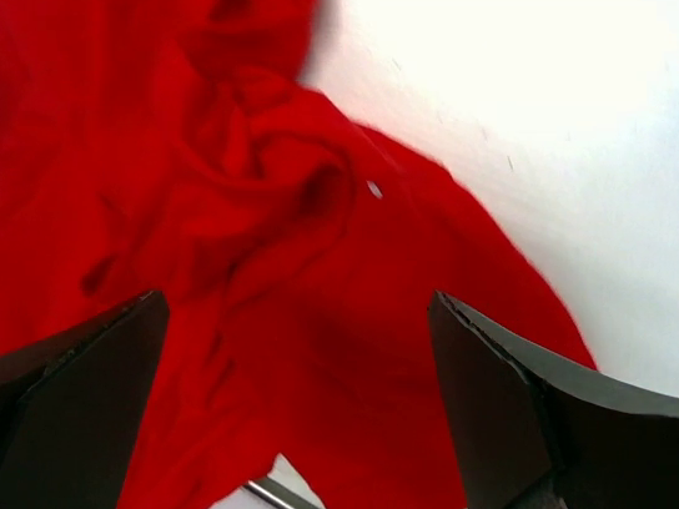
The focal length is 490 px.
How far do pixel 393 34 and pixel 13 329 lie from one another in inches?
9.71

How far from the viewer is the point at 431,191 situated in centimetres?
21.7

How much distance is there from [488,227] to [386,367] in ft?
0.284

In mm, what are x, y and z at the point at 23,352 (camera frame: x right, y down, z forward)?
(-62, 19, 92)

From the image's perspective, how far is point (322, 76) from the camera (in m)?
0.227

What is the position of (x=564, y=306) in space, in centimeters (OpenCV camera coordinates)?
(10.0, 2.3, 22.1)

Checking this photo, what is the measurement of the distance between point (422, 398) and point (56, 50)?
0.758 ft

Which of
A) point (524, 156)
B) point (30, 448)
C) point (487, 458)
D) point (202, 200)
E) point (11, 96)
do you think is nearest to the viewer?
point (30, 448)

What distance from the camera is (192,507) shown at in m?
0.277

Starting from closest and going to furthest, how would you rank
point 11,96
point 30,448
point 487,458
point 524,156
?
point 30,448
point 487,458
point 524,156
point 11,96

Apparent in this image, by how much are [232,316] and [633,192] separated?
190mm

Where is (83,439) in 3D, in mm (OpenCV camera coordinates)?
(-51, 37, 95)

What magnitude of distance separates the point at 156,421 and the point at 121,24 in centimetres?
20.3

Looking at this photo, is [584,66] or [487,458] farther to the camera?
[584,66]

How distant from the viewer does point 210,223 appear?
194 millimetres

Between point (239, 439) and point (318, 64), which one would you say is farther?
point (239, 439)

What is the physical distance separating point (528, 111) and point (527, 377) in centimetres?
15.3

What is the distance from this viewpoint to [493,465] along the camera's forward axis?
0.099m

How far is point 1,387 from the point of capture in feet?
0.238

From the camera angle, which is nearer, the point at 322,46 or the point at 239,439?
the point at 322,46

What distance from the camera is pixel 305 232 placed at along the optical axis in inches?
9.04

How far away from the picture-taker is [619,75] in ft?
0.641

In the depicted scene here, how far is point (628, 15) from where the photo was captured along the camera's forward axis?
0.623 feet
